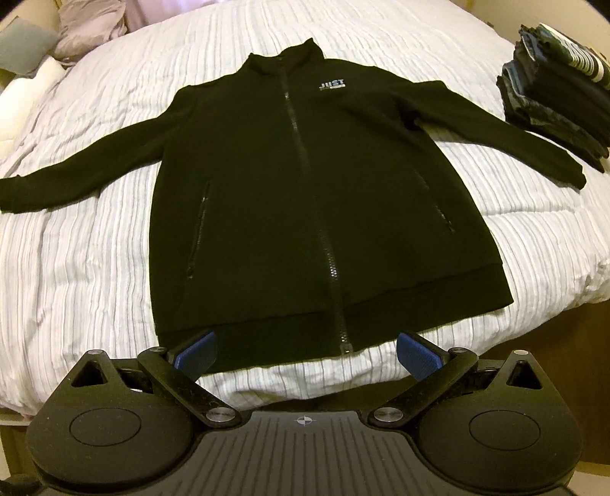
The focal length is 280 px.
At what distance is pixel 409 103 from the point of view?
1.468 ft

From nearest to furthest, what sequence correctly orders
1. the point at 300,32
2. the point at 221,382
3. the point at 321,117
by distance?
the point at 221,382 < the point at 321,117 < the point at 300,32

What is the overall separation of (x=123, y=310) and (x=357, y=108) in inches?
19.54

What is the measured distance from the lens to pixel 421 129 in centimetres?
44.5

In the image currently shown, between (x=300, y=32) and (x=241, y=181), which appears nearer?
(x=241, y=181)

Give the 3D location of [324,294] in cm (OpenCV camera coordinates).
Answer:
(1.9, 3.5, 32.1)

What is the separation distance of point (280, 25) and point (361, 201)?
0.755 metres

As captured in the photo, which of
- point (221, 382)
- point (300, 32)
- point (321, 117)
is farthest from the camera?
point (300, 32)

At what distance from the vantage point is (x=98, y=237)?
37.8 centimetres

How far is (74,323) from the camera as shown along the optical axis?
326 mm

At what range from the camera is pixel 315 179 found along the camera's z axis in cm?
39.1

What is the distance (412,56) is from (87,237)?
0.852m

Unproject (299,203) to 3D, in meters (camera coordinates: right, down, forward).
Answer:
(-0.010, -0.080, 0.373)

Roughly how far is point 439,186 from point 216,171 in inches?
13.15

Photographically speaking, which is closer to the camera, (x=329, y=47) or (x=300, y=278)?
(x=300, y=278)

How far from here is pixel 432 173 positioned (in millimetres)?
391

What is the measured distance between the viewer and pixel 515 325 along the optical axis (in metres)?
0.332

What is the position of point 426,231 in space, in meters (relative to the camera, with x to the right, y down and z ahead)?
(0.156, -0.043, 0.349)

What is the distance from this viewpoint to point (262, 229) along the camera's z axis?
1.174ft

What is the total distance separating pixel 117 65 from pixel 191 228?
0.923 metres

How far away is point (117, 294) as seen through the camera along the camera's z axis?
0.339 m

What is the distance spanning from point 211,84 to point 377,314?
1.929ft
